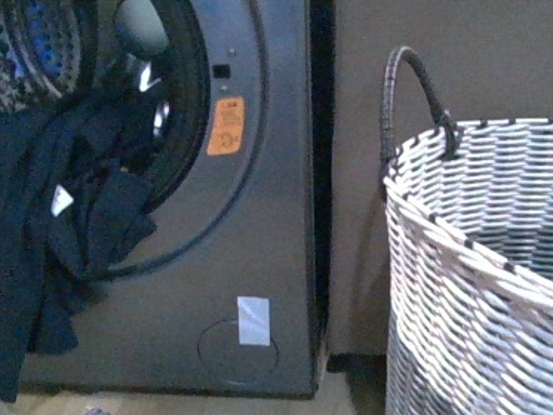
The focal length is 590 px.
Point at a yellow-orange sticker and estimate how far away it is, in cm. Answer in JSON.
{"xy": [226, 141], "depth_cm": 62.2}
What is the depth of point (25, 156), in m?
0.642
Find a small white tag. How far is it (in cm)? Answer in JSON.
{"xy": [252, 309], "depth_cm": 71.1}
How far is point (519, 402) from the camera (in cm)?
34.8
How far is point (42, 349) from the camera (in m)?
0.725
